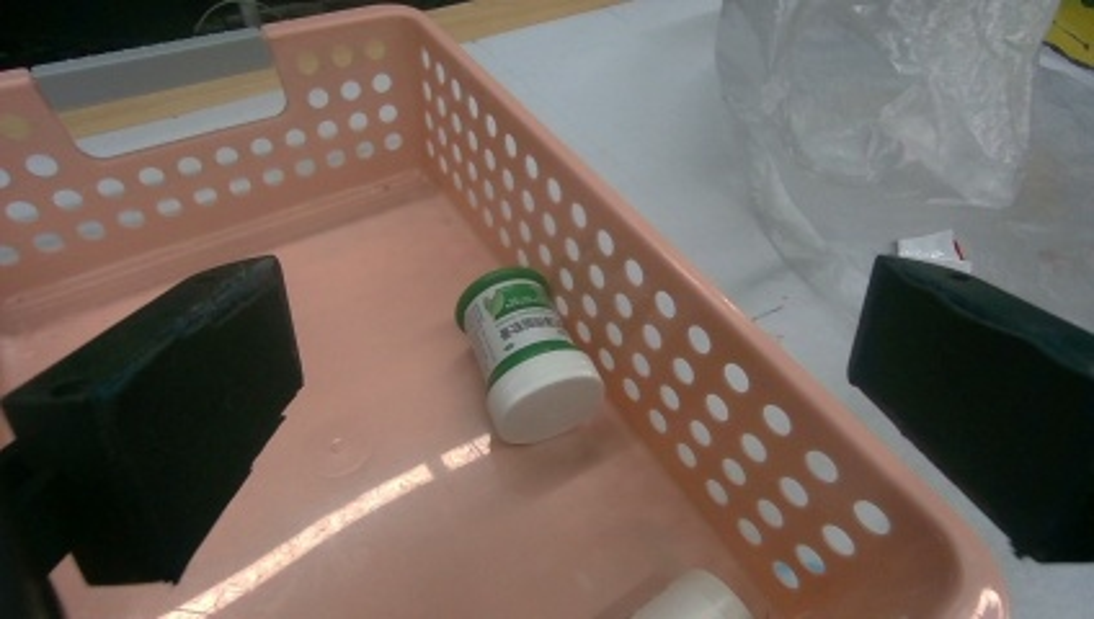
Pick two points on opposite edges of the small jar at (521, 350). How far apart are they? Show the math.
Actual size ~ 6.5 cm
Opposite edges: (483, 275), (562, 432)
Apparent size = sqrt((562 - 483)**2 + (432 - 275)**2) = 176 px
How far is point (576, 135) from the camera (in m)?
0.336
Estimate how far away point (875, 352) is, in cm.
8.1
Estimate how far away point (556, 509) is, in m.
0.195
